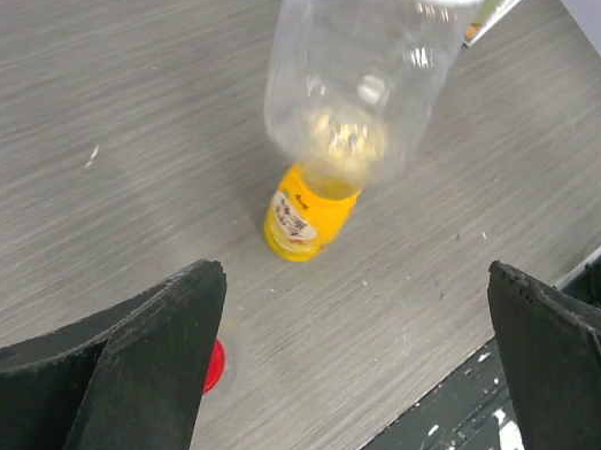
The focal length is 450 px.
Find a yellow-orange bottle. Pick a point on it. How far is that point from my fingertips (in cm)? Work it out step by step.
Where the fingertips would meet: at (356, 273), depth ≈ 14.9 cm
Yellow-orange bottle: at (313, 203), depth ≈ 31.3 cm
Forward = object depth - fingertip depth = 31.3 - 14.9 = 16.4 cm
Right of the fingertips ≈ -3.4 cm
Down from the fingertips ≈ -2.8 cm
Total distance = sqrt(forward^2 + right^2 + down^2) = sqrt(16.4^2 + (-3.4)^2 + (-2.8)^2) = 17.0 cm
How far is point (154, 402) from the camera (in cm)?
10.0
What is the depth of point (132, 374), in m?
0.090
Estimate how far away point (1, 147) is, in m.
0.406
